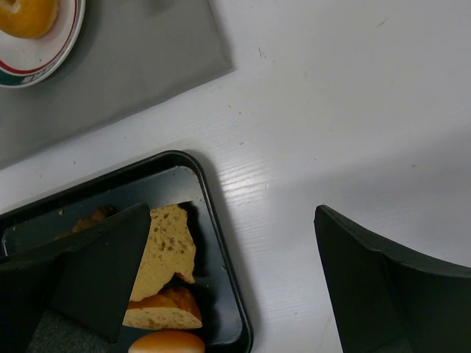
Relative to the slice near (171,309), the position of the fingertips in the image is higher.
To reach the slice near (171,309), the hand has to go left.
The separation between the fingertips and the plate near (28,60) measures 15.5 inches.
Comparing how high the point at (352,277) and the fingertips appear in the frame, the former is lower.
